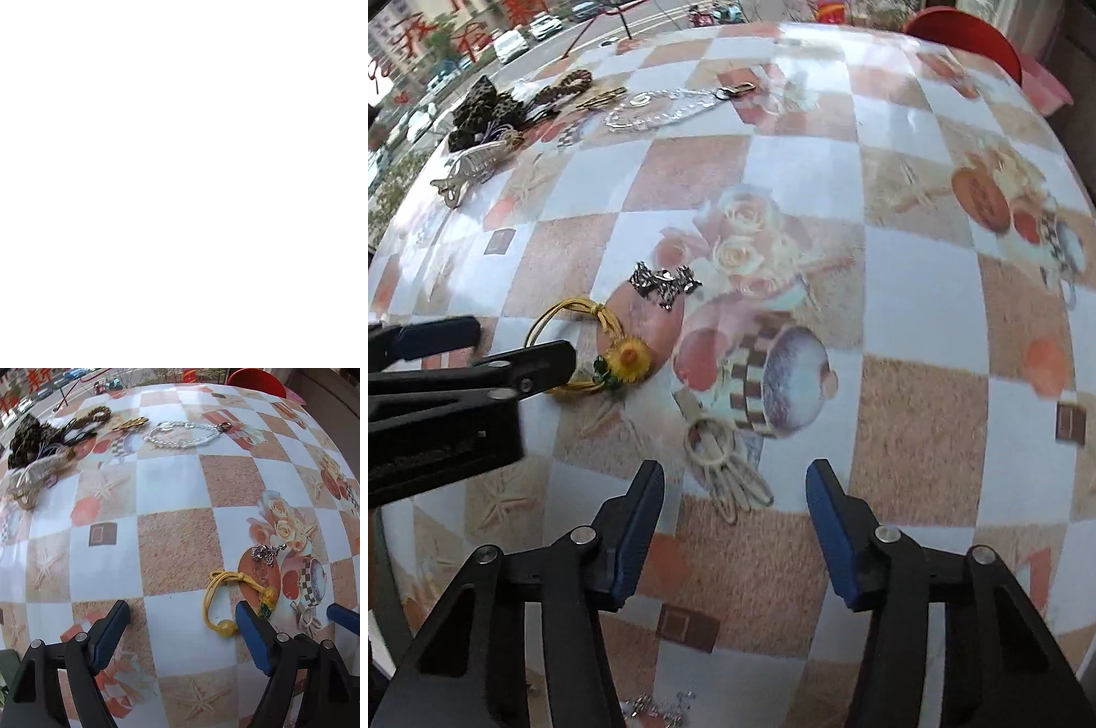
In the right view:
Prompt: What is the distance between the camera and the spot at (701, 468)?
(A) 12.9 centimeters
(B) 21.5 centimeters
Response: (A) 12.9 centimeters

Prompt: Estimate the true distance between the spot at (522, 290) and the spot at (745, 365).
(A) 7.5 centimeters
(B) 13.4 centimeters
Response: (B) 13.4 centimeters

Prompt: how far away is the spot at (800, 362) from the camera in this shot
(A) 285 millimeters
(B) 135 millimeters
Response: (B) 135 millimeters

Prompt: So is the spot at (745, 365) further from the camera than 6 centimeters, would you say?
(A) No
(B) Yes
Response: (B) Yes

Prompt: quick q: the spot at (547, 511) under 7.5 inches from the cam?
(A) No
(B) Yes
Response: (B) Yes

